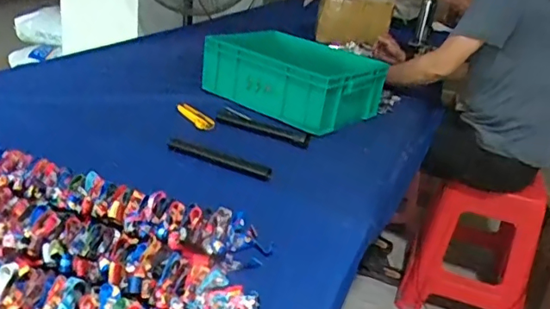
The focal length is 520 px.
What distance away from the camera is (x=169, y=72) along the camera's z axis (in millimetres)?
1359

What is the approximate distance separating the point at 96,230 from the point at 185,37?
2.986 ft

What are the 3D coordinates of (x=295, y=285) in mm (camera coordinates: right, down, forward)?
(28, 183, 731)

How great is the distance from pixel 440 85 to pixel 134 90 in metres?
0.882

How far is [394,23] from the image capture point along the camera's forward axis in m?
2.041

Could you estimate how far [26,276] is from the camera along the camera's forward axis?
0.619 metres

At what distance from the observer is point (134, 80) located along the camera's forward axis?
1.312 m

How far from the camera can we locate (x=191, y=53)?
1408 millimetres

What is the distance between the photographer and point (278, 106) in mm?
1248

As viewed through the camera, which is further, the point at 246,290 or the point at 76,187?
the point at 76,187

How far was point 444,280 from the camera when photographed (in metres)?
1.741

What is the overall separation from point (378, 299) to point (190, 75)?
1.045 m

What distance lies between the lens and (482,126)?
1.491 meters

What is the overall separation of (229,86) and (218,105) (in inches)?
3.56

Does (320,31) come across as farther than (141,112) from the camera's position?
Yes

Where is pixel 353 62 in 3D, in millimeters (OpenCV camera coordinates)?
(197, -229, 1303)

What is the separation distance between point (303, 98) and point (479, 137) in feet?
1.936

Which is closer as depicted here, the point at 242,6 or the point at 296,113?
the point at 296,113

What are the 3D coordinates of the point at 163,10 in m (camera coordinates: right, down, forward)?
(-0.438, -0.564, 2.053)

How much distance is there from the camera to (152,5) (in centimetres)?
206.2

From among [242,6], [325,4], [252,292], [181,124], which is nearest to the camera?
[252,292]

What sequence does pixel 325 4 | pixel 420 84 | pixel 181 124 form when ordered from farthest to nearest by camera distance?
pixel 325 4 → pixel 420 84 → pixel 181 124

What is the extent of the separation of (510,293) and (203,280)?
1.338 metres
